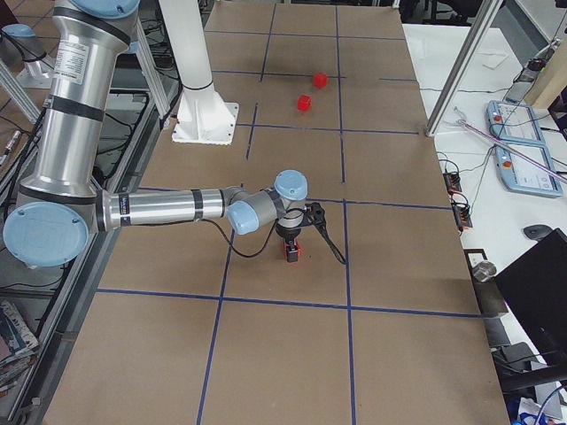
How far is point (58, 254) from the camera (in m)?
0.553
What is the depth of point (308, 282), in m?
1.056
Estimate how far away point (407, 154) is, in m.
1.382
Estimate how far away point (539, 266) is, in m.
0.827
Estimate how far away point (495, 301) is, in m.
1.052
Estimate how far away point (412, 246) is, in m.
1.130
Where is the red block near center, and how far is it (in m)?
(304, 102), 1.518 m
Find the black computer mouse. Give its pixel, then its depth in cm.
(536, 232), 125.7 cm
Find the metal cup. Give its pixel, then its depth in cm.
(483, 271), 108.5 cm
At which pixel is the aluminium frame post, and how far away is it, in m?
(487, 15), 1.019 m
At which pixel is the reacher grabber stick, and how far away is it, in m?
(462, 121), 1.641 m
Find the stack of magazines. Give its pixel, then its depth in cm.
(19, 346), 152.3 cm
